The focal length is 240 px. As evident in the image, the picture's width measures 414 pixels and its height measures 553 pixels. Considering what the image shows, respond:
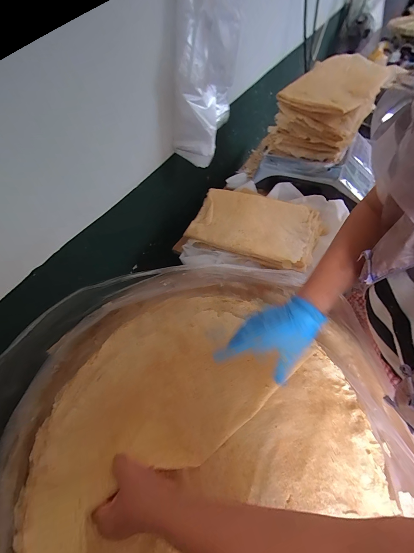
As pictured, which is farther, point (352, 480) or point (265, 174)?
point (265, 174)

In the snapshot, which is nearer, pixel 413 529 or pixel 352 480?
pixel 413 529

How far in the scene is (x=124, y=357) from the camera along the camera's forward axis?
490 millimetres

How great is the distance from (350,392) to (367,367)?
2.30 inches

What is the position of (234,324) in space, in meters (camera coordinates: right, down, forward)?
(0.060, 0.103, 0.504)

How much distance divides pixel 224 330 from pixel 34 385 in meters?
0.380

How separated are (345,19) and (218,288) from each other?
2.056m

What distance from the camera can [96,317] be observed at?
1.560ft

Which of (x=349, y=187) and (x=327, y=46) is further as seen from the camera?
(x=327, y=46)

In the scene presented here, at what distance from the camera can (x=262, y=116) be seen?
113.8 cm

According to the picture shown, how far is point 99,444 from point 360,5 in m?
2.552

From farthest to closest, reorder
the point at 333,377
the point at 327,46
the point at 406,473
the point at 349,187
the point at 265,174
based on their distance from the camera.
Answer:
the point at 327,46
the point at 265,174
the point at 349,187
the point at 333,377
the point at 406,473

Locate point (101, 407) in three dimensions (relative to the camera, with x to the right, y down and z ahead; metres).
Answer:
(-0.194, 0.240, 0.431)

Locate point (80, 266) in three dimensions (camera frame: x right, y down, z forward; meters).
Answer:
(-0.280, -0.022, 0.519)

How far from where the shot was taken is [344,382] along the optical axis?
0.438 metres

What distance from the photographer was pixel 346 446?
1.264 feet

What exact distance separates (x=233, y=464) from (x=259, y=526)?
0.181 m

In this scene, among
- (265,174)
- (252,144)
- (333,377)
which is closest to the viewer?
(333,377)

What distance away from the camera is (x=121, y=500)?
11.11 inches

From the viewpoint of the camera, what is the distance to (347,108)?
534 millimetres

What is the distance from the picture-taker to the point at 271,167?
2.374 ft

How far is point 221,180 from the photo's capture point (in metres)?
1.025

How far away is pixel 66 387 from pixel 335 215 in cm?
72.8
